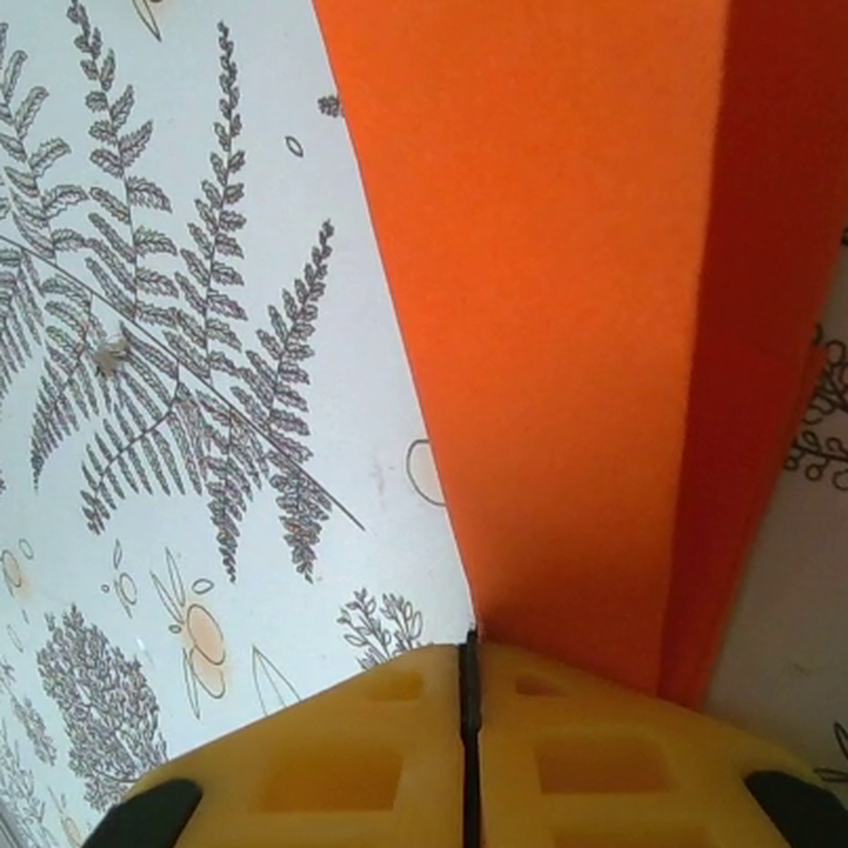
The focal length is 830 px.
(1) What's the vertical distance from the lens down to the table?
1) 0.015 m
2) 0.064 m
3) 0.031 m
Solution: 2
